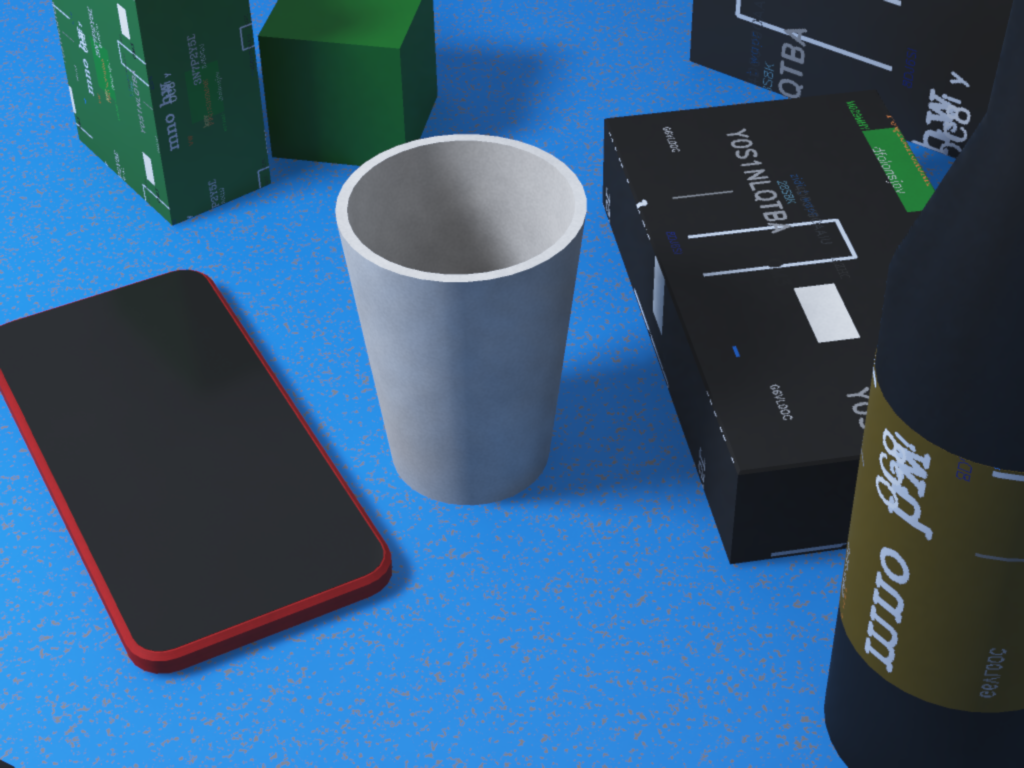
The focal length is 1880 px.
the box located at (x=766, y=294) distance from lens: 54.9 cm
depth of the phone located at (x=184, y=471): 53.6 cm
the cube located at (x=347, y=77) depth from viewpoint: 64.0 cm
